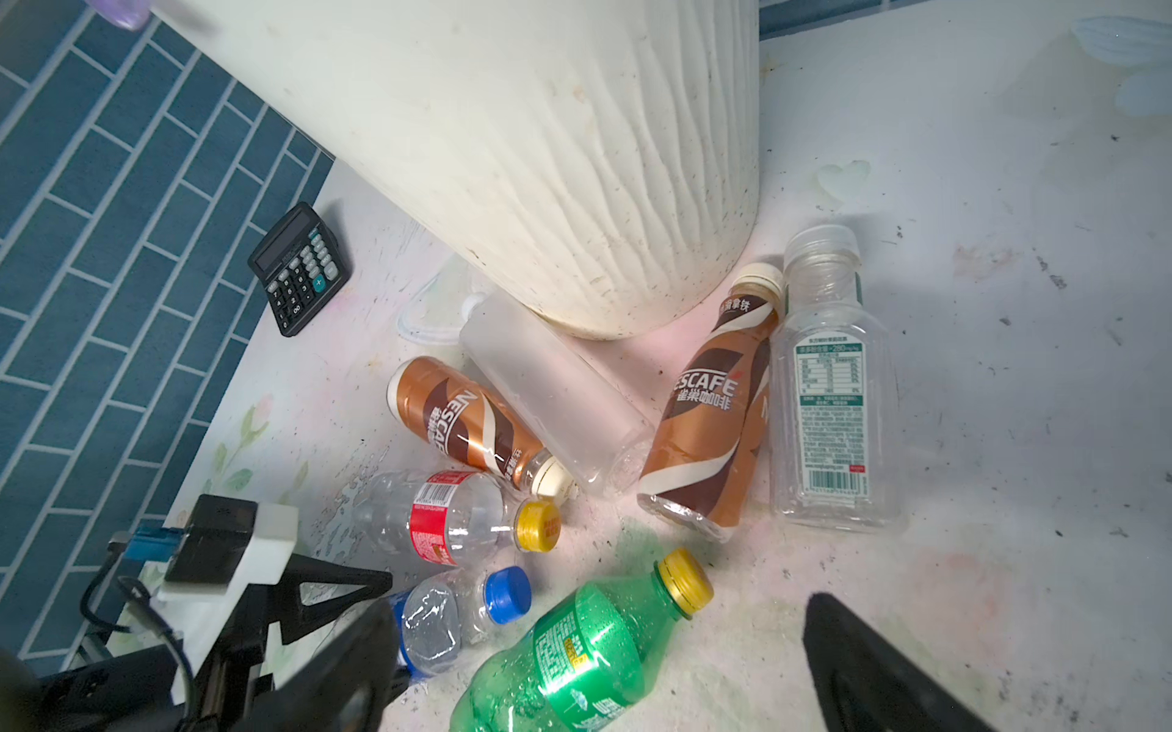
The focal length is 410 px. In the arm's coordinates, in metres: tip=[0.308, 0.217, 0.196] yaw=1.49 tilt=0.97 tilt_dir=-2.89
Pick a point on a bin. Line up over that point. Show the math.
Bin: at (571, 159)
Going straight down, the gripper lands at: (714, 597)
Gap right in the picture ≈ -0.014 m
Gap up in the picture ≈ 0.161 m
Picture right, in the arm's axes = (cos(yaw), sin(yaw)) = (cos(1.49), sin(1.49)) = (0.081, 0.997)
Picture up, in the arm's axes = (-sin(yaw), cos(yaw)) = (-0.997, 0.081)
Move = gap right * picture right + gap up * picture up = -0.014 * (0.081, 0.997) + 0.161 * (-0.997, 0.081) = (-0.162, -0.001) m
New position = tip + move = (0.308, 0.217) + (-0.162, -0.001) = (0.146, 0.216) m
Length of the move = sqrt((-0.162)^2 + (-0.001)^2) = 0.162 m
Lined up before the move (within 0.02 m)? 0.162 >= 0.02, so no
